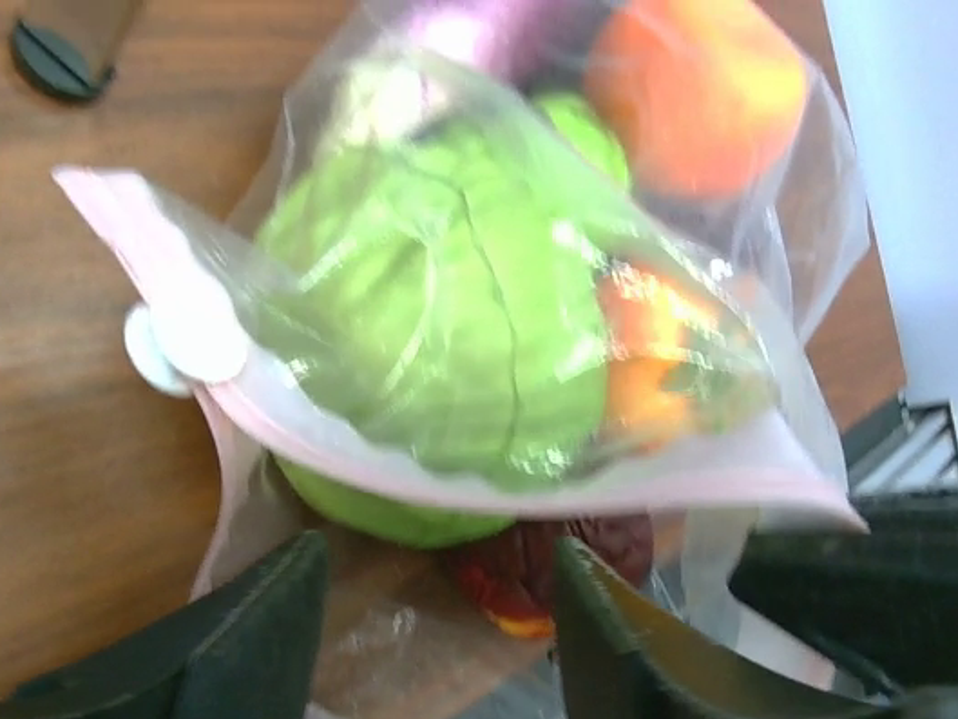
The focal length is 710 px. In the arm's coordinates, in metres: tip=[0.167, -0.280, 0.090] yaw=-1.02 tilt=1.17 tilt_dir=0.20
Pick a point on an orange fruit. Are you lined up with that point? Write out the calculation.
Orange fruit: pixel (696, 82)
Where the gripper would land if lowered vertically: (276, 563)
Error right in the picture ≈ 0.090 m
Error up in the picture ≈ 0.152 m
Picture right, in the arm's axes = (cos(yaw), sin(yaw)) = (cos(-1.02), sin(-1.02)) = (0.523, -0.852)
Picture up, in the arm's axes = (-sin(yaw), cos(yaw)) = (0.852, 0.523)
Move = error right × picture right + error up × picture up = 0.090 × (0.523, -0.852) + 0.152 × (0.852, 0.523) = (0.177, 0.003) m
Goal = tip + move = (0.167, -0.280) + (0.177, 0.003) = (0.344, -0.277) m
Distance to move = √(0.177² + 0.003²) = 0.177 m
Lined up (within 0.02 m)? 0.177 ≥ 0.02, so no
